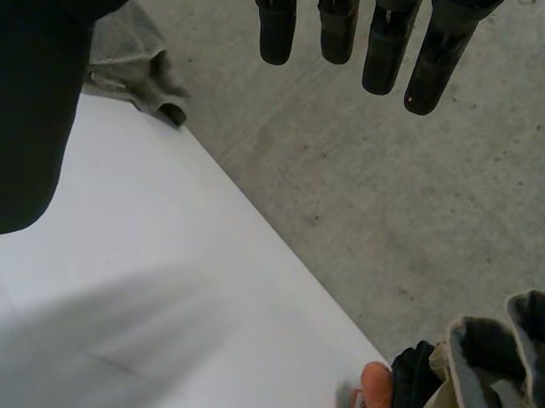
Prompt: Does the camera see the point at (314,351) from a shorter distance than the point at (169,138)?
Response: Yes

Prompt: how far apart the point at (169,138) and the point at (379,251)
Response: Roughly 42.2 cm

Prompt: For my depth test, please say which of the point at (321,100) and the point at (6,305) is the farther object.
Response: The point at (321,100)

